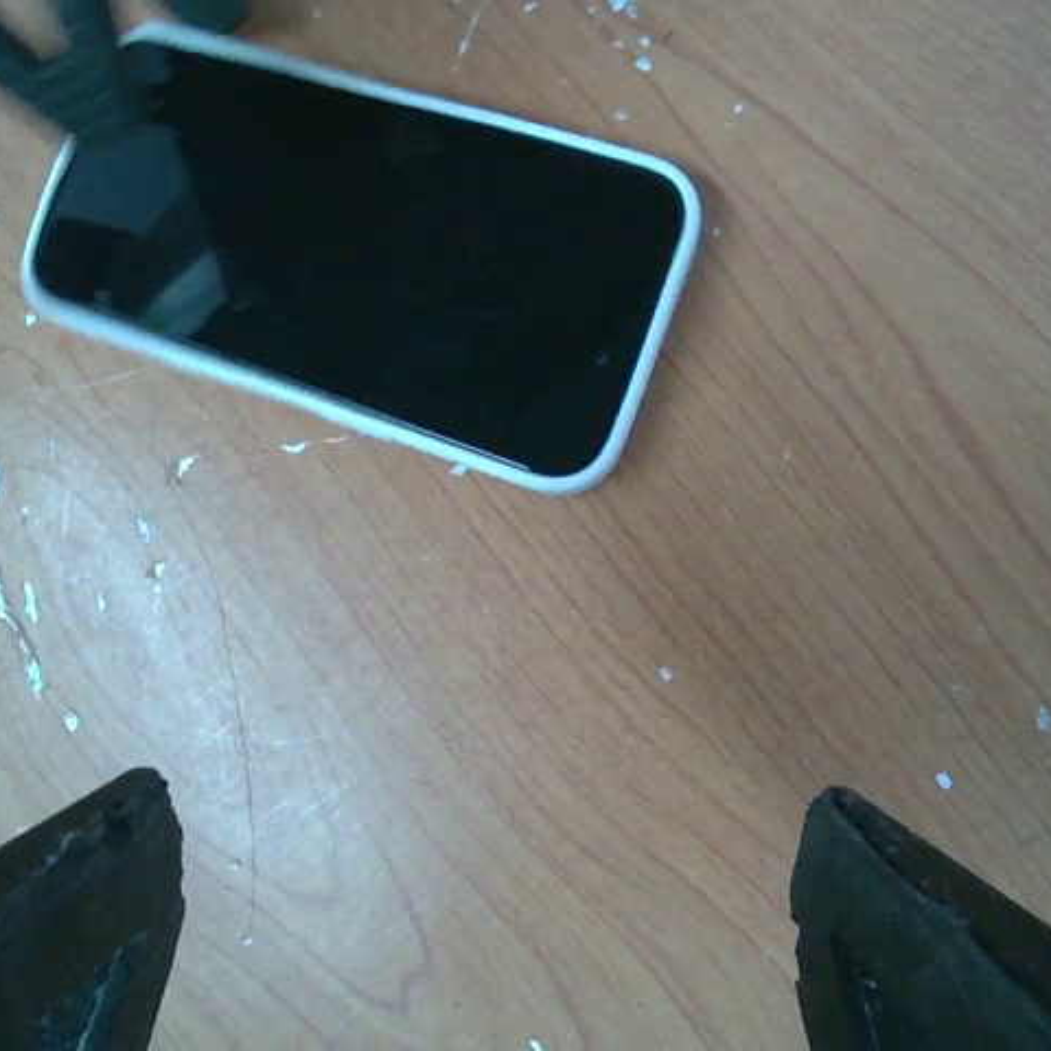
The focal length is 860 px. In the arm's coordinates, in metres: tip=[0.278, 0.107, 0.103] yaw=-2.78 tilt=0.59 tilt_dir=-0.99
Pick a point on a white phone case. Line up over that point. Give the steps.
White phone case: pixel (58, 312)
Spot straight below the gripper: (556, 708)
Gap right in the image ≈ -0.119 m
Gap up in the image ≈ 0.094 m
Image right, in the arm's axes = (cos(yaw), sin(yaw)) = (cos(-2.78), sin(-2.78)) = (-0.935, -0.354)
Image up, in the arm's axes = (-sin(yaw), cos(yaw)) = (0.354, -0.935)
Move = gap right * image right + gap up * image up = -0.119 * (-0.935, -0.354) + 0.094 * (0.354, -0.935) = (0.145, -0.046) m
Target = tip + move = (0.278, 0.107) + (0.145, -0.046) = (0.423, 0.061) m
Distance to move = sqrt(0.145^2 + (-0.046)^2) = 0.152 m
Lined up to begin with (within 0.02 m)? 0.152 >= 0.02, so no
